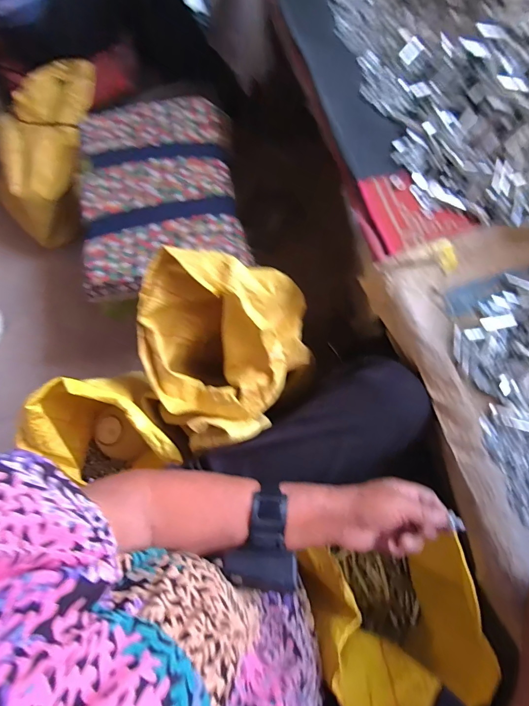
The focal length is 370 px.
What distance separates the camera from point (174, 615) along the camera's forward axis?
256 mm

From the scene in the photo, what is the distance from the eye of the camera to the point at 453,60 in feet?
1.862

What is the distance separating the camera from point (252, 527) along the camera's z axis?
14.22 inches

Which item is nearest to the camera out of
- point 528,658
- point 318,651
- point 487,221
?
point 528,658

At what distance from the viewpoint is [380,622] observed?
585 millimetres

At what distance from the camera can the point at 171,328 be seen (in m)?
0.623

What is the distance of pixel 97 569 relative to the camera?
0.219 m

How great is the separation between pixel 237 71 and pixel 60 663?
1.099 meters

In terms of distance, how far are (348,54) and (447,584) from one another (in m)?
0.828

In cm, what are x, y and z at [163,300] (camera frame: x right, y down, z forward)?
(-16.0, -8.2, 60.4)

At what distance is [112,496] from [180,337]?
1.144ft

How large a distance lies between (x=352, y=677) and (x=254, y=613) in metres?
0.227

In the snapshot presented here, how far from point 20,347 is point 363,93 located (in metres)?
1.066

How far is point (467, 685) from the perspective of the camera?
415 millimetres

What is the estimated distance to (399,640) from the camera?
0.571m

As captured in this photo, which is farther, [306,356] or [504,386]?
[306,356]

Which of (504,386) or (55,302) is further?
(55,302)

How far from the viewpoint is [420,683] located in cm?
40.9

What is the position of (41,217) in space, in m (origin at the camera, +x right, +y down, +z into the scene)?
(-0.597, -0.360, 1.030)

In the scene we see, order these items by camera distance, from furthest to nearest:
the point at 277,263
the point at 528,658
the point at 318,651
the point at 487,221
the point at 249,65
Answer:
the point at 277,263 > the point at 249,65 > the point at 487,221 > the point at 318,651 > the point at 528,658

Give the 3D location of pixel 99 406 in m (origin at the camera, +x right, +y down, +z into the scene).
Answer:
(-0.386, 0.128, 0.883)

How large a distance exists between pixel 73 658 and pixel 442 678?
51.7 cm

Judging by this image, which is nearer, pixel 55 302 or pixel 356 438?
pixel 356 438
